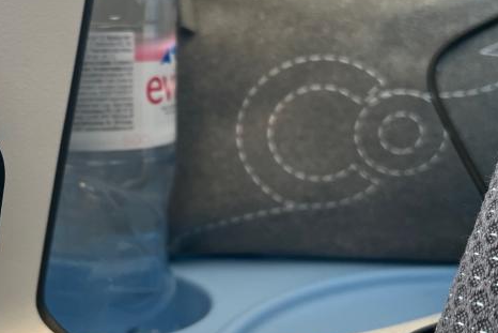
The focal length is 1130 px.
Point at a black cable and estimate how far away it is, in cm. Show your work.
Pixel: (439, 100)
Endpoints: (473, 27), (480, 196)
Span in the image = sqrt((480 - 473)^2 + (196 - 27)^2) = 169 px
Real span: about 6.7 cm
Depth = focal length * real span / span in the image = 1130 * 6.7 / 169 = 44.8 cm
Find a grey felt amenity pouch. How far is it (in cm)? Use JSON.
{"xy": [343, 109], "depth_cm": 45.9}
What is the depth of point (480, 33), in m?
0.464
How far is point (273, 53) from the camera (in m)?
0.465
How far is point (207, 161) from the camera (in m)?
0.462
